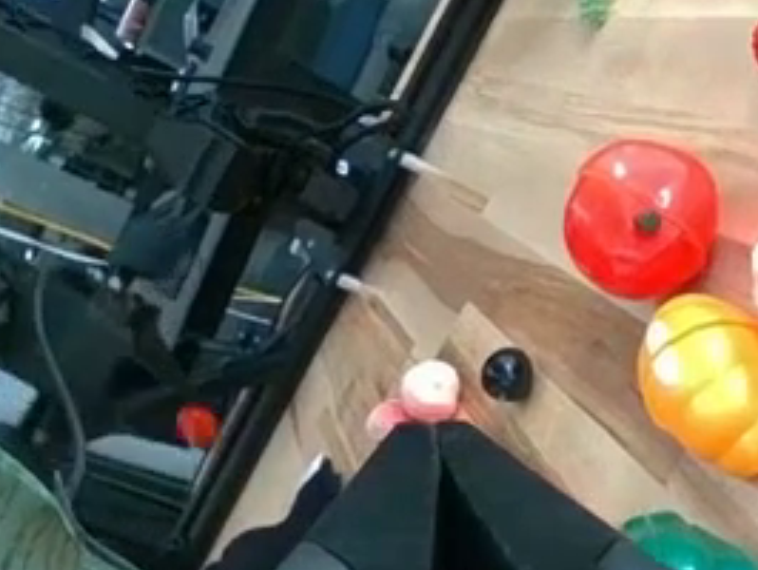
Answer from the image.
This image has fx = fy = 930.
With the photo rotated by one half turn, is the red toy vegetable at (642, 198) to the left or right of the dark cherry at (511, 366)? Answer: left
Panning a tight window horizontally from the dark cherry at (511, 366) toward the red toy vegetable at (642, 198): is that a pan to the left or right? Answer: right
